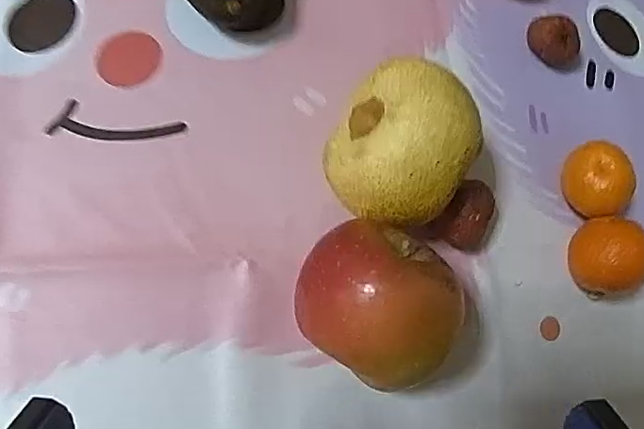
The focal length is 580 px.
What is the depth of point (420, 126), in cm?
21.9
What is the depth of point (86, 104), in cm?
26.8
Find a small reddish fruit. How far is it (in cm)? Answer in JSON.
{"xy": [471, 215], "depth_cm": 25.7}
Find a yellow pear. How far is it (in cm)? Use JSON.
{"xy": [403, 141], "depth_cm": 22.0}
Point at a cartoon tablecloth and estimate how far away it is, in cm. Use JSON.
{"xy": [90, 262], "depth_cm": 25.1}
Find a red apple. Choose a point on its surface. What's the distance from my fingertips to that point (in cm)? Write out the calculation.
Where the fingertips would meet: pixel (311, 392), depth: about 13.1 cm
Red apple: pixel (379, 305), depth: about 20.6 cm
Forward = object depth - fingertip depth = 20.6 - 13.1 = 7.5 cm
Right of the fingertips: about 2.4 cm
Down from the fingertips: about -1.2 cm
Total distance = sqrt(forward^2 + right^2 + down^2) = sqrt(7.5^2 + 2.4^2 + (-1.2)^2) = 8.0 cm
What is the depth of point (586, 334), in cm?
28.3
